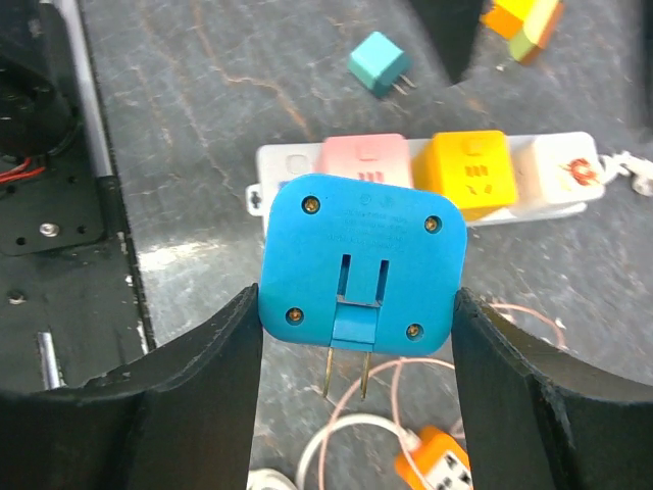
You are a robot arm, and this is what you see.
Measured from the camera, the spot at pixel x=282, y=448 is 35 centimeters away.
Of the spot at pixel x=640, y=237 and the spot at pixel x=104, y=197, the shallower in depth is the spot at pixel x=104, y=197.
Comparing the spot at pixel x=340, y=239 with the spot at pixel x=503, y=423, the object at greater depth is the spot at pixel x=340, y=239.
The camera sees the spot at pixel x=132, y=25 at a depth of 39 centimeters.
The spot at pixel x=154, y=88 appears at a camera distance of 39 centimeters.
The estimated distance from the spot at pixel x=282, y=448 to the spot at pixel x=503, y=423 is 30 centimeters.
